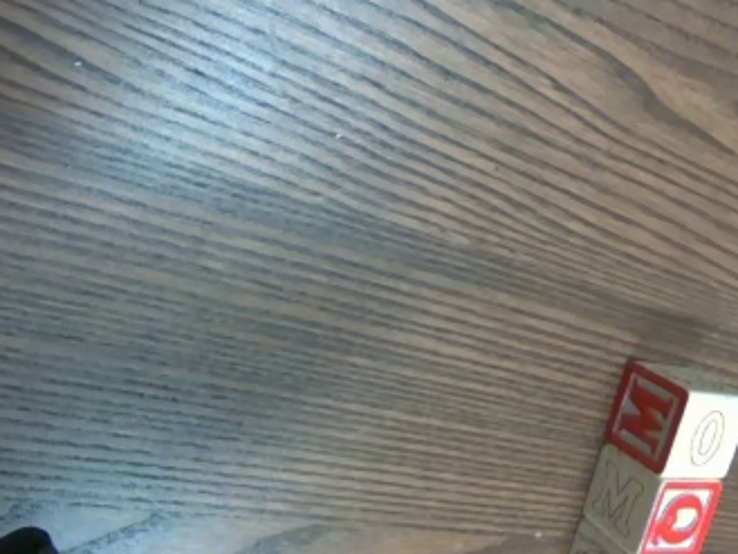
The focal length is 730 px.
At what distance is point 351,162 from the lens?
194mm

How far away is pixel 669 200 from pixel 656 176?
0.011m

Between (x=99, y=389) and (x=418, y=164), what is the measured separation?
0.330ft

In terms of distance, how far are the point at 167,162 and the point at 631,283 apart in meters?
0.151

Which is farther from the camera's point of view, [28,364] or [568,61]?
[568,61]

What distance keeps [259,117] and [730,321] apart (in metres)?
0.188

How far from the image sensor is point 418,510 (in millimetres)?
230

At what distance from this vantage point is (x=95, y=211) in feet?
0.573

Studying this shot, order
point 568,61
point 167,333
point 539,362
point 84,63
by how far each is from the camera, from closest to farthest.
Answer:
point 84,63 < point 167,333 < point 568,61 < point 539,362

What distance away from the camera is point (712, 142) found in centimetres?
23.7

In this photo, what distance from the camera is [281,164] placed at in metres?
0.188

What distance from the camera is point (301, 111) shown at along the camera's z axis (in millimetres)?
186

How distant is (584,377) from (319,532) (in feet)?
0.330

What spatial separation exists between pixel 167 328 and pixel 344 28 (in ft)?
0.285

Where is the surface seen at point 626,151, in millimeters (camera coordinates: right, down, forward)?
(81, -39, 225)

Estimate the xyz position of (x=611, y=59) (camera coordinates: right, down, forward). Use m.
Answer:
(0.072, -0.065, 0.215)

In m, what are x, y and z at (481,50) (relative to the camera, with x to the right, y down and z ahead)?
(0.031, -0.061, 0.199)

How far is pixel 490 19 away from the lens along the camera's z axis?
19.8 centimetres

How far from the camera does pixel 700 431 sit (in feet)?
0.740

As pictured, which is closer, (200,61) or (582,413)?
(200,61)

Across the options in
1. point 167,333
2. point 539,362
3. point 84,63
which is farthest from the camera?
point 539,362

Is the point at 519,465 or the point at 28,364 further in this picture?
the point at 519,465

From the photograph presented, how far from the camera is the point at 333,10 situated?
0.183 metres
